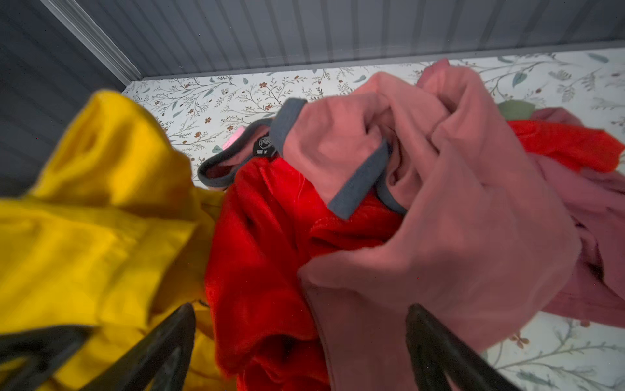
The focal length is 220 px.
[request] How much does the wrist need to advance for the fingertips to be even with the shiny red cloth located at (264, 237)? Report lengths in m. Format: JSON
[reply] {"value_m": 0.056}
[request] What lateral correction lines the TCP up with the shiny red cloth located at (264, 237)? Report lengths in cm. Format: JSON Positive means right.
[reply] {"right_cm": -2.4}
